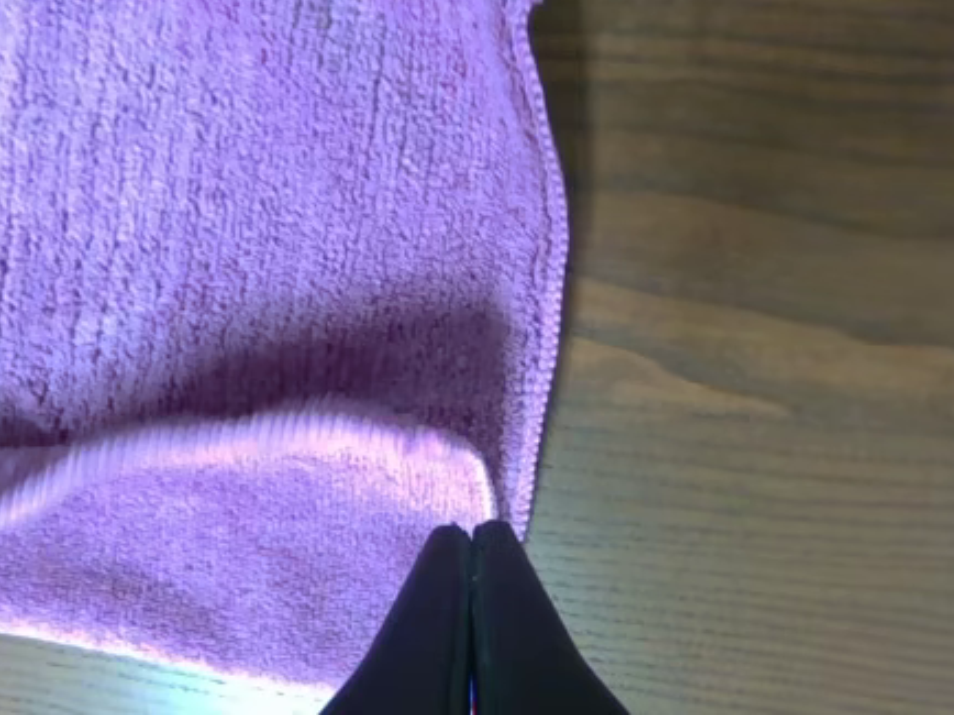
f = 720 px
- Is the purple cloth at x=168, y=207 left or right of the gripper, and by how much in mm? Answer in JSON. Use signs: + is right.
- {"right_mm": -79}
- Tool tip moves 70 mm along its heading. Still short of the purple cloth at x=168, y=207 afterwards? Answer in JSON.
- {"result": true}
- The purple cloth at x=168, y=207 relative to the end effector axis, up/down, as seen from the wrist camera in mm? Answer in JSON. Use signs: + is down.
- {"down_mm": -18}
